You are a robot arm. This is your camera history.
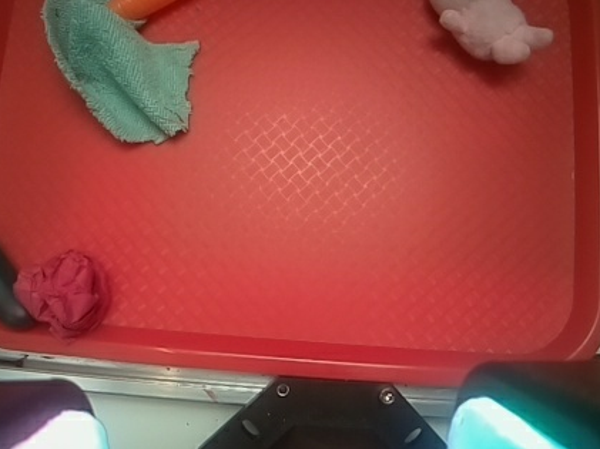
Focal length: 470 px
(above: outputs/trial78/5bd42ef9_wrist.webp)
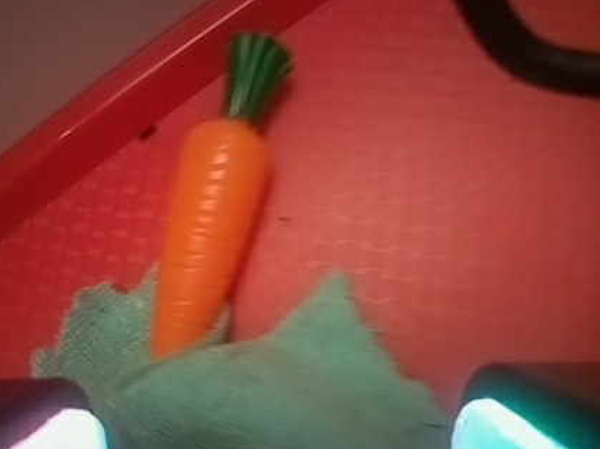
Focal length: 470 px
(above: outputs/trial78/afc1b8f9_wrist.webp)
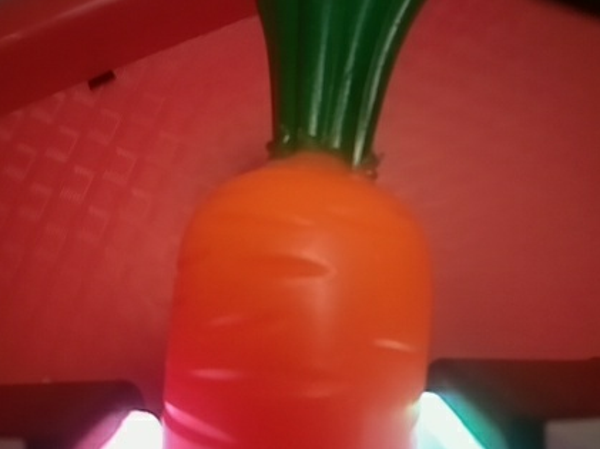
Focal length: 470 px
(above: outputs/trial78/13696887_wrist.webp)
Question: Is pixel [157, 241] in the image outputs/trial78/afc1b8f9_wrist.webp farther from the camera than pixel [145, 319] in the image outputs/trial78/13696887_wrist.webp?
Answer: Yes.

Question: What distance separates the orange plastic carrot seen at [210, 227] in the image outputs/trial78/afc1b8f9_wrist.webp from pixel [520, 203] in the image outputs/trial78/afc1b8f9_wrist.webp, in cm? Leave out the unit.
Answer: 9.9

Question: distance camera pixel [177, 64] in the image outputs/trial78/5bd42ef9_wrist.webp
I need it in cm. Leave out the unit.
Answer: 29.4

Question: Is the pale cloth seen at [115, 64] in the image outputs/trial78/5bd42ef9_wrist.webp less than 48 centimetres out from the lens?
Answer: Yes.

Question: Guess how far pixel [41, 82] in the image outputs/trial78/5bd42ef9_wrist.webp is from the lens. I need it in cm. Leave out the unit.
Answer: 29.1

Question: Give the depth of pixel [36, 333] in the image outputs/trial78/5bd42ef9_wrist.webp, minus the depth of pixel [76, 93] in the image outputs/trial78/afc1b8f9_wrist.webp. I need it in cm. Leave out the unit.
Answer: 9.8

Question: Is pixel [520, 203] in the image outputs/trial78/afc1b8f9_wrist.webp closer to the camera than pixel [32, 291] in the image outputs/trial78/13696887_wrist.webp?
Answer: No.

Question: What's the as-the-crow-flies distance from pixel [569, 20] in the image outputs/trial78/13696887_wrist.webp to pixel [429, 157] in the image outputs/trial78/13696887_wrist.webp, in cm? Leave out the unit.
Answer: 5.9

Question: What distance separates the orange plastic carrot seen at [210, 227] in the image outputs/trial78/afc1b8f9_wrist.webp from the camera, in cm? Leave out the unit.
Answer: 13.8

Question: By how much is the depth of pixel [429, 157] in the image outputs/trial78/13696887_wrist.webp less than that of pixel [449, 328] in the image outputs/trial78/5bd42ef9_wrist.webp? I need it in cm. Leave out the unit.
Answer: 16.7

